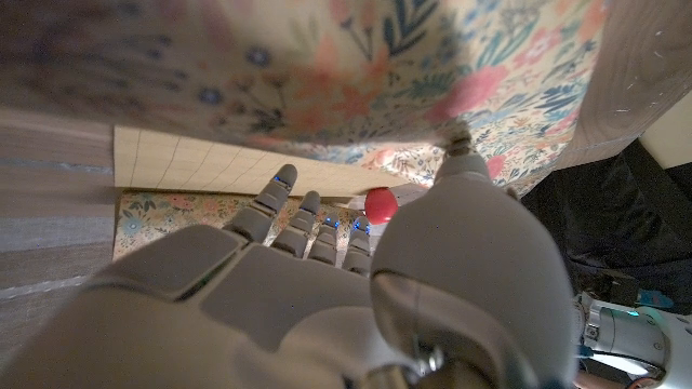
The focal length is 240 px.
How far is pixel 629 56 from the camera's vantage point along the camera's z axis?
177 mm

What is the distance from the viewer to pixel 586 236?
3.245 ft

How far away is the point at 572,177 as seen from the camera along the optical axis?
1.027 meters

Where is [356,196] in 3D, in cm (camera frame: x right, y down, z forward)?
(1.4, -1.5, 56.2)

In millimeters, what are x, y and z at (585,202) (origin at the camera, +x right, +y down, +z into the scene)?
(967, -2, 987)

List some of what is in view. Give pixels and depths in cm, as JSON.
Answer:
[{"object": "ball", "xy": [378, 202], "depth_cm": 51.1}]

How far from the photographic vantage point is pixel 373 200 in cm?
51.6

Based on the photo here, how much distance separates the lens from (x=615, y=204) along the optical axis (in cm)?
92.0

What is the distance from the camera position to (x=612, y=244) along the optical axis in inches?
36.53

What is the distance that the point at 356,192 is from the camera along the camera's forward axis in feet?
1.736

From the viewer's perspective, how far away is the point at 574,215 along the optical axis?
40.29 inches
